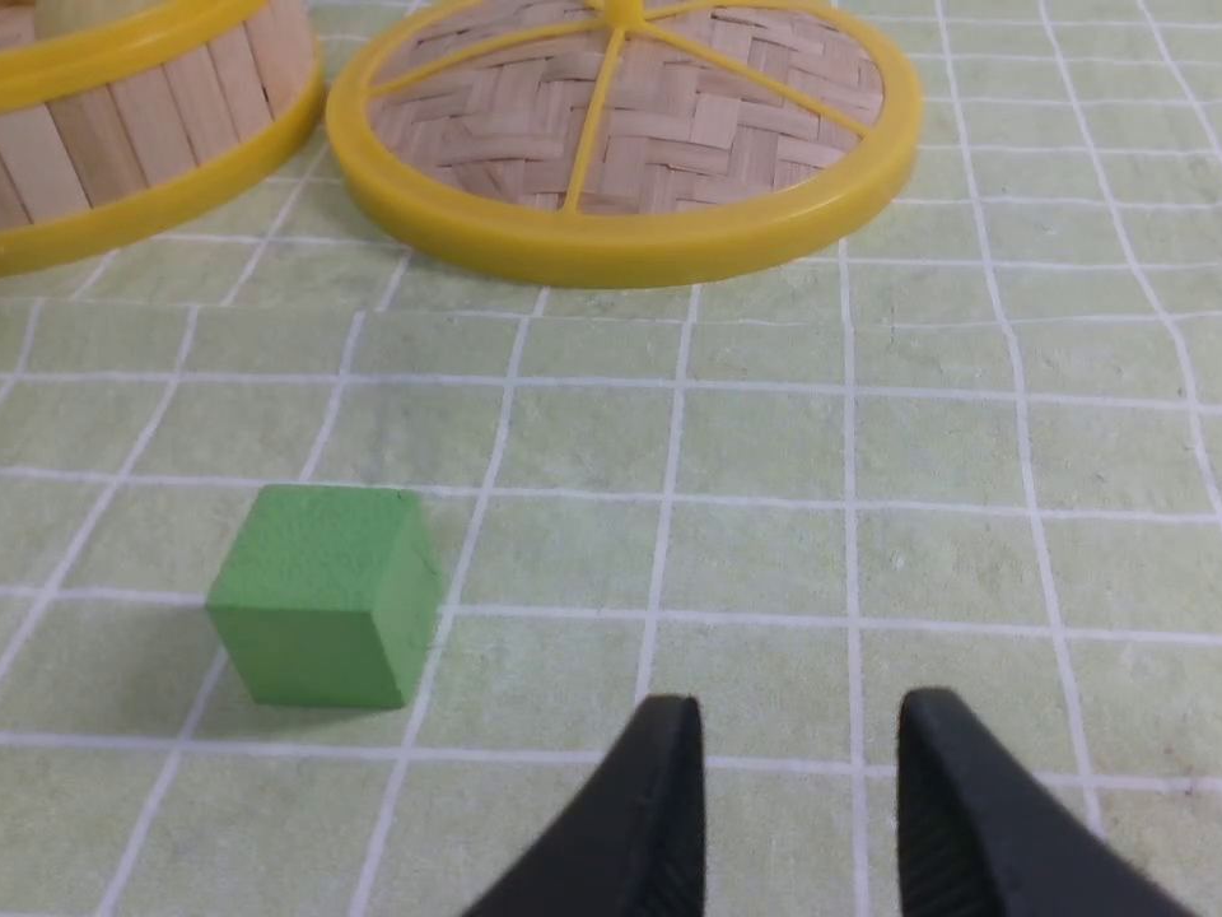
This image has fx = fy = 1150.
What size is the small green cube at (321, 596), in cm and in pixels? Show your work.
Real span ≈ 5.1 cm
Opposite edges: (211, 592), (438, 601)
Apparent span = √((438 - 211)² + (601 - 592)²) = 227 px
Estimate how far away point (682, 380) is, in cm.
33.1
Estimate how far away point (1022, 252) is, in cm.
39.4
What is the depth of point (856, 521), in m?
0.30
